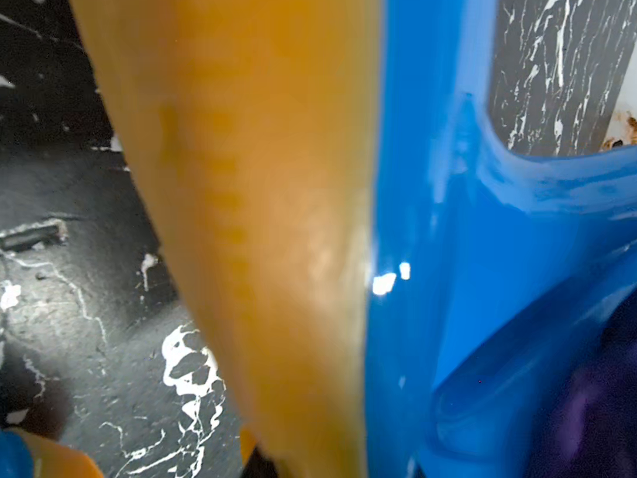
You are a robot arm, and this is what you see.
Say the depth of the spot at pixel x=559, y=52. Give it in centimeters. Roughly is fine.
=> 32
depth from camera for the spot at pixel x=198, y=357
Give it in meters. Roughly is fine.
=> 0.18
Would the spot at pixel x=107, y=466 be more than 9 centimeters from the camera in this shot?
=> Yes
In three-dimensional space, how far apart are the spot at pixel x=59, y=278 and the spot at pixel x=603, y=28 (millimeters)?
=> 472
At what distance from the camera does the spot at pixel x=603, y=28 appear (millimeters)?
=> 363
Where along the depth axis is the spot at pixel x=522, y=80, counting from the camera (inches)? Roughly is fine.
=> 11
